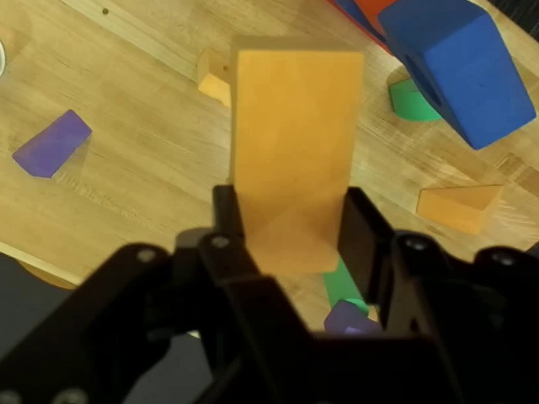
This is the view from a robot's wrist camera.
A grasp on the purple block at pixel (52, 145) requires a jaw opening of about 1.8 in.
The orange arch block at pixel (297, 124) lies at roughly 6.1 in from the camera.
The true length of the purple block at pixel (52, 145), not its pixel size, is 3.6 in.
